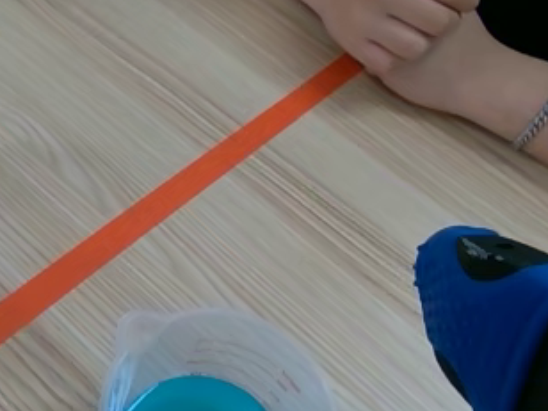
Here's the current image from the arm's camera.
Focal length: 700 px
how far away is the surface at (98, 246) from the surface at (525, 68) around 315 millimeters
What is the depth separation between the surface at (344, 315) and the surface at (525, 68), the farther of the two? around 97 millimeters
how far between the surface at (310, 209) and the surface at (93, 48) around 194 millimeters
